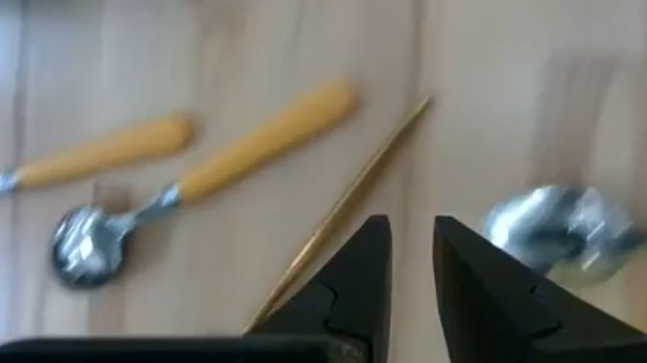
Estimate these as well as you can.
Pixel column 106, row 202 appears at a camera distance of 10.5 inches.
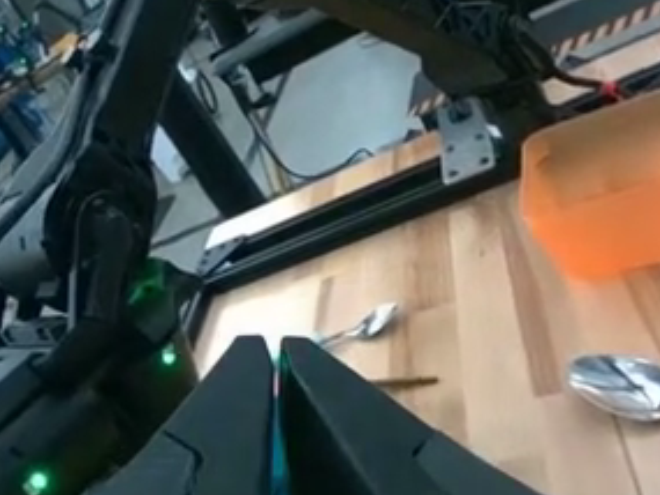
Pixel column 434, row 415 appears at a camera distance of 20.8 inches.
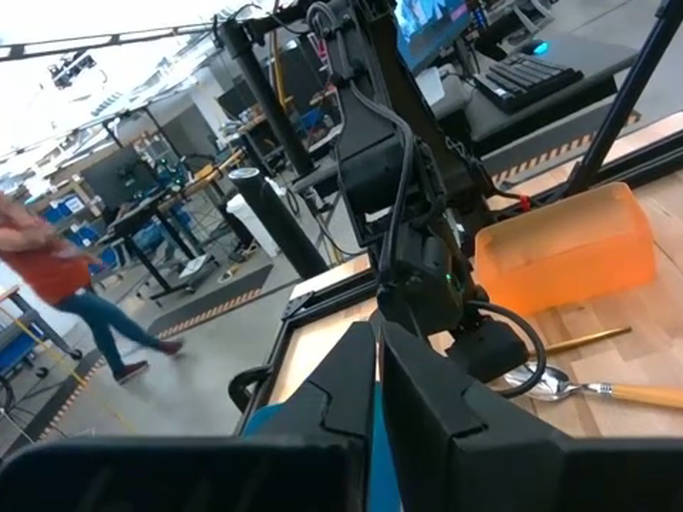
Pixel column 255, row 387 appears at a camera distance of 27.5 inches.
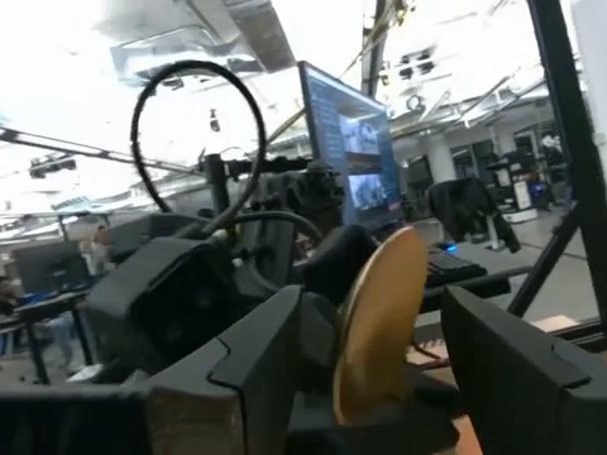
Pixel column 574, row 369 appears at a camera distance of 2.3 inches.
